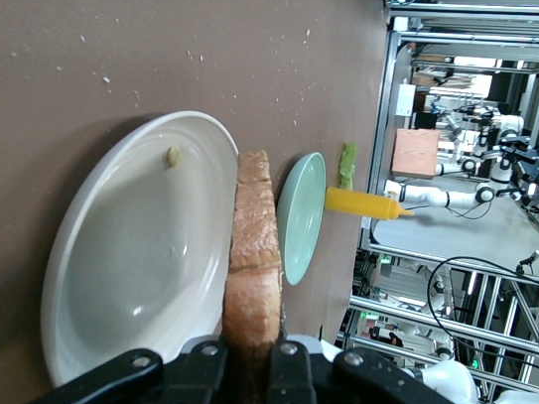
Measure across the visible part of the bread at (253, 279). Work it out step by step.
Real size ≈ 1.8 cm
Edges: (227, 278), (280, 280)
Apparent size = √((280 − 227)² + (280 − 278)²) = 53 px
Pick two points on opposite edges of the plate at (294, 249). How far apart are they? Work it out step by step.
Real size ≈ 18.8 cm
Edges: (292, 284), (305, 156)
Apparent size = √((305 − 292)² + (284 − 156)²) = 129 px
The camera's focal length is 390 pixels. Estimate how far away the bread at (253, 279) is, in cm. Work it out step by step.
Depth = focal length × real size ÷ apparent size = 390 × 1.8 ÷ 53 = 13.2 cm
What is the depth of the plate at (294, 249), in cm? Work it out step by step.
Depth = focal length × real size ÷ apparent size = 390 × 18.8 ÷ 129 = 56.8 cm
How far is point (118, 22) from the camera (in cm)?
20.7
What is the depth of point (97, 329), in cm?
21.5
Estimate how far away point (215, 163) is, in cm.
30.2
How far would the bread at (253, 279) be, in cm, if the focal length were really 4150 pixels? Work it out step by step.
Depth = focal length × real size ÷ apparent size = 4150 × 1.8 ÷ 53 = 140.9 cm
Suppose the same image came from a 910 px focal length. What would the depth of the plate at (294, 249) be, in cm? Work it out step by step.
Depth = focal length × real size ÷ apparent size = 910 × 18.8 ÷ 129 = 132.6 cm
